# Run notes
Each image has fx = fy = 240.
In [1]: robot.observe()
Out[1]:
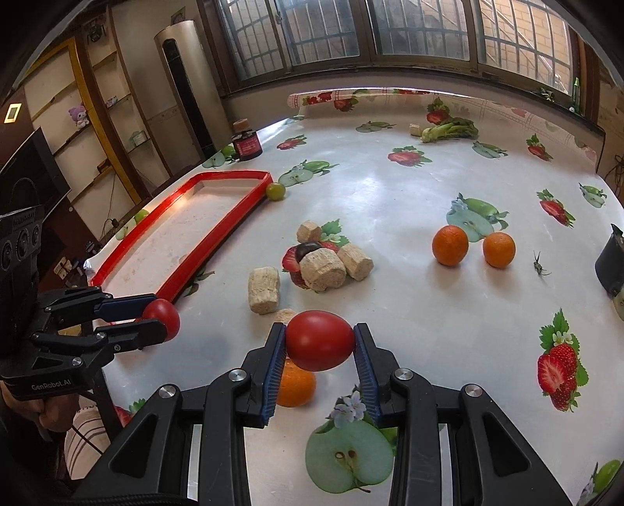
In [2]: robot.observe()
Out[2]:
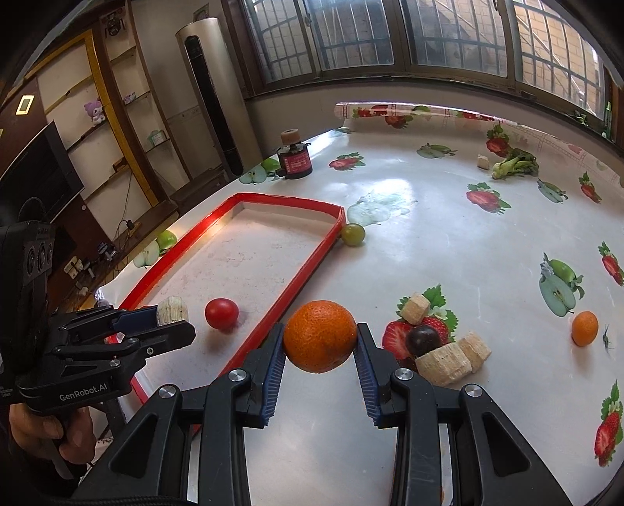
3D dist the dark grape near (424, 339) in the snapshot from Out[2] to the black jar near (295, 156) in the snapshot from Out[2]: 366 mm.
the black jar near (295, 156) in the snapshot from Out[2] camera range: 396 mm.
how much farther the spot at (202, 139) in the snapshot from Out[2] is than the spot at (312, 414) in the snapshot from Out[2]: 1594 mm.
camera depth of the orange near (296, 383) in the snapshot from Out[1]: 138 mm.
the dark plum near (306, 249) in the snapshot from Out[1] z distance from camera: 220 mm.
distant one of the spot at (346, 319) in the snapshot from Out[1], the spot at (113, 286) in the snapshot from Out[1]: The spot at (113, 286) in the snapshot from Out[1].
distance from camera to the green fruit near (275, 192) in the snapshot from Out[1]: 319 mm.
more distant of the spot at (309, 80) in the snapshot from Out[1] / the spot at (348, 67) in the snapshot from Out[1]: The spot at (309, 80) in the snapshot from Out[1].
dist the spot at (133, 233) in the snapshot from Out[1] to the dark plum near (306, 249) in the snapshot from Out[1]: 333 mm.
